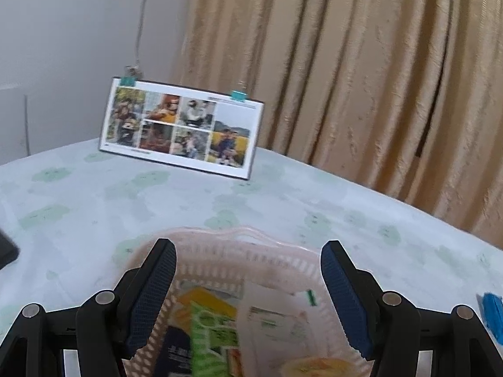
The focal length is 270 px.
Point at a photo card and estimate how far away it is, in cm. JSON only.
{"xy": [182, 126], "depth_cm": 46.4}
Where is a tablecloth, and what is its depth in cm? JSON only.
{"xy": [79, 204], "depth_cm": 30.1}
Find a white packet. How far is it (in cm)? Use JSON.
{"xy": [274, 332], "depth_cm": 16.2}
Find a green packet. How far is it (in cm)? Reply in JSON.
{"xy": [217, 352], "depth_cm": 13.3}
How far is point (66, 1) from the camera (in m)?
0.604
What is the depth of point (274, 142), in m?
1.014
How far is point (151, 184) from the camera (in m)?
0.393
